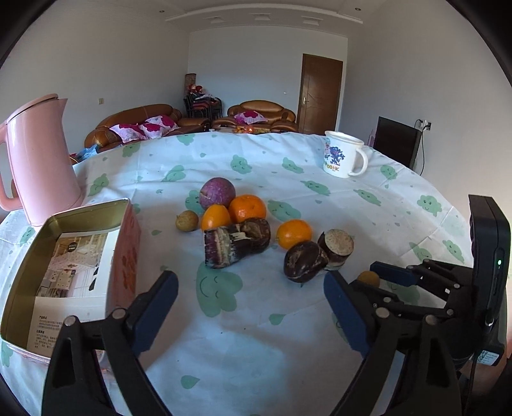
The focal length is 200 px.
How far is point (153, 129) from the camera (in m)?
2.218
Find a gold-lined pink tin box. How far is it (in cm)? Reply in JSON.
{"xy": [111, 289], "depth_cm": 11.0}
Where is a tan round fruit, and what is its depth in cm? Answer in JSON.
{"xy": [187, 221], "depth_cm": 22.5}
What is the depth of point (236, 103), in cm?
374.5
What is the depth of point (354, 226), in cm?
26.3
